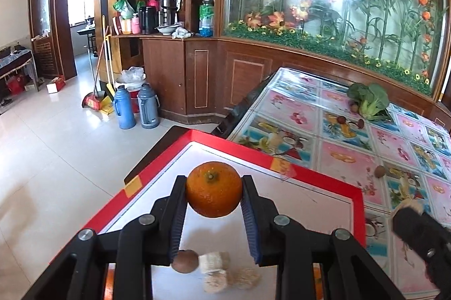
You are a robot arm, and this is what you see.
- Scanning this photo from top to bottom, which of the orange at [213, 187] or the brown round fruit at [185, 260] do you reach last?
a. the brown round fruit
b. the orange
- a
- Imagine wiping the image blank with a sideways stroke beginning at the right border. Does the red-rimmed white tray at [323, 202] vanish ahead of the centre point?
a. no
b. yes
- b
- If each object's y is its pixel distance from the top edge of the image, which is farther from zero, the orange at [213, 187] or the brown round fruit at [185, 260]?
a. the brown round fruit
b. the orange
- a
